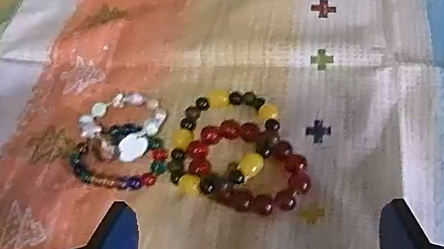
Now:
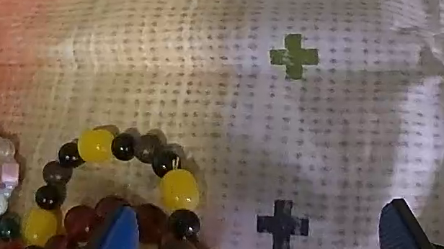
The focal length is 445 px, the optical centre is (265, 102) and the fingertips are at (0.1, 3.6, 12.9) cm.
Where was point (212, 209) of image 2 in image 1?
[283, 124]
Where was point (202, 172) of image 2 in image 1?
[278, 108]
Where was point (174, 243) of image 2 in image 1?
[266, 135]
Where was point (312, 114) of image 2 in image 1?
[330, 84]
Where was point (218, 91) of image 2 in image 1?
[283, 74]
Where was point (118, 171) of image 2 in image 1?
[230, 110]
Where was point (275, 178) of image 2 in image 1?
[314, 111]
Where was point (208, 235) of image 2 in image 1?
[282, 134]
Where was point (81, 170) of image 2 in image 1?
[207, 111]
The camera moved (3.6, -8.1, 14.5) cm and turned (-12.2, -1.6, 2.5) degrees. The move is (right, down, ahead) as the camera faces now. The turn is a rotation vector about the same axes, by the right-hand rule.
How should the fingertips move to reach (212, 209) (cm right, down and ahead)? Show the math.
In image 1: (283, 124)
Lens distortion: small
Corrected for the turn = (283, 124) rotated by (12.2, 1.6, -2.5) degrees = (295, 27)
Parallax in y = 27 − 209 = -182 px
Pixels from centre = 27 − 102 = -75 px
Depth = (focal length × move down − pixels from centre × move ahead) / parallax = (445 × (-8.1) − (-75) × 14.5) / (-182) = (-3604.5 − (-1087.5)) / (-182) = -2517 / (-182) = 13.8 cm
Right of the camera = (x − centre x) × depth / focal length = (212 − 265) × 13.8 / 445 = -1.6 cm
Down from the camera = (y − centre y) × depth / focal length = (209 − 102) × 13.8 / 445 = 3.3 cm
From the fingertips = (right, down, depth) − fingertips = (-1.6, 3.3, 13.8) − (0.1, 3.6, 12.9) = (-1.7, -0.3, 0.9) cm
Is that point where the fingertips would close? maybe
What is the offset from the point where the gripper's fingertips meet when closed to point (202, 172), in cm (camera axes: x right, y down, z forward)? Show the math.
In image 1: (278, 108)
Lens distortion: small
Corrected for the turn = (278, 108) rotated by (12.2, 1.6, -2.5) degrees = (289, 11)
Parallax in y = 11 − 172 = -161 px
Pixels from centre = 11 − 102 = -91 px
Depth = (focal length × move down − pixels from centre × move ahead) / parallax = (445 × (-8.1) − (-91) × 14.5) / (-161) = (-3604.5 − (-1319.5)) / (-161) = -2285 / (-161) = 14.2 cm
Right of the camera = (x − centre x) × depth / focal length = (202 − 265) × 14.2 / 445 = -2.0 cm
Down from the camera = (y − centre y) × depth / focal length = (172 − 102) × 14.2 / 445 = 2.2 cm
From the fingertips = (right, down, depth) − fingertips = (-2.0, 2.2, 14.2) − (0.1, 3.6, 12.9) = (-2.1, -1.4, 1.3) cm
Is that point where the fingertips would close? no
